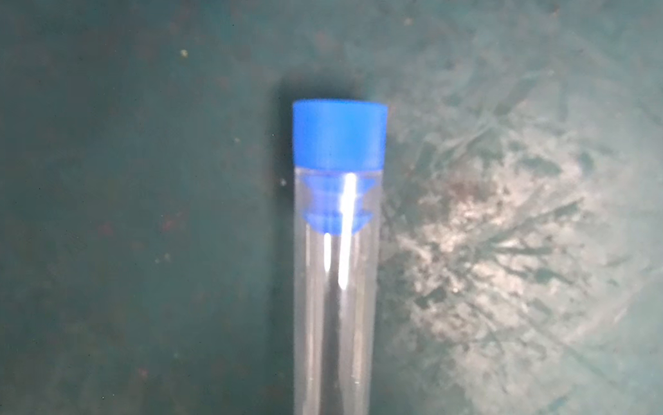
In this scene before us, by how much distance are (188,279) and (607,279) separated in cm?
8.3

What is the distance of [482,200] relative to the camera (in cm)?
8.3

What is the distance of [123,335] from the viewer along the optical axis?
8.2 centimetres

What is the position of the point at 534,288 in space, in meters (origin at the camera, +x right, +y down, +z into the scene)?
(0.041, 0.016, 0.086)

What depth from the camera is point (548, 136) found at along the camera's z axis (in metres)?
0.082

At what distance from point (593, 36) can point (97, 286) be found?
3.95 inches

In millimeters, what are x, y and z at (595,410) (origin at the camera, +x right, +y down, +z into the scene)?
(57, 41, 91)

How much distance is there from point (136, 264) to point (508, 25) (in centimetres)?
7.8

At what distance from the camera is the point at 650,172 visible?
0.084m

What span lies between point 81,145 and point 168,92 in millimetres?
18

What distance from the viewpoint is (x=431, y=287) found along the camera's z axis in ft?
0.278

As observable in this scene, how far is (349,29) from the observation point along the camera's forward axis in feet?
0.253

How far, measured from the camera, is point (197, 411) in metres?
0.086

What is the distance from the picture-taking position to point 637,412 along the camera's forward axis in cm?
9.1

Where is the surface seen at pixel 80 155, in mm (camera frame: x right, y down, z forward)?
(-45, -8, 77)

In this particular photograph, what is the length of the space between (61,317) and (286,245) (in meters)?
0.045

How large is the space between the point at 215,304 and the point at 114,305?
0.062 ft

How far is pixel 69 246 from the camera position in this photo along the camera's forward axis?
0.079 meters
